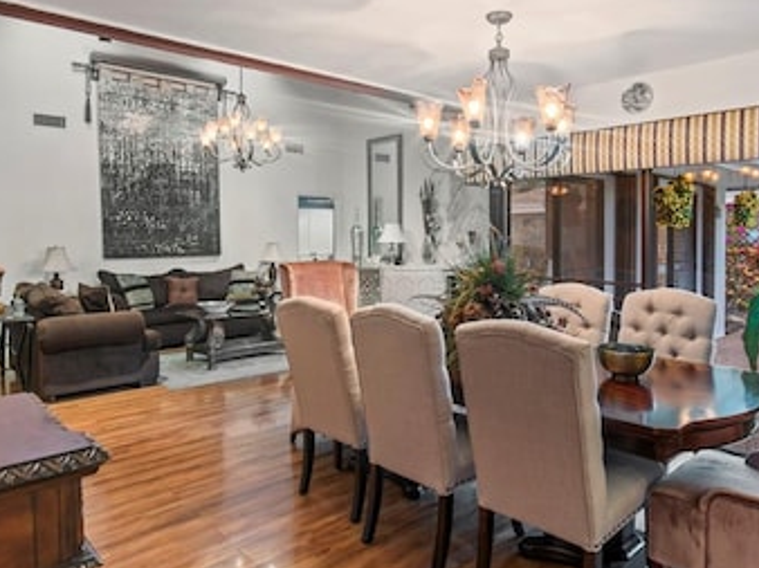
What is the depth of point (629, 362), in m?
2.44
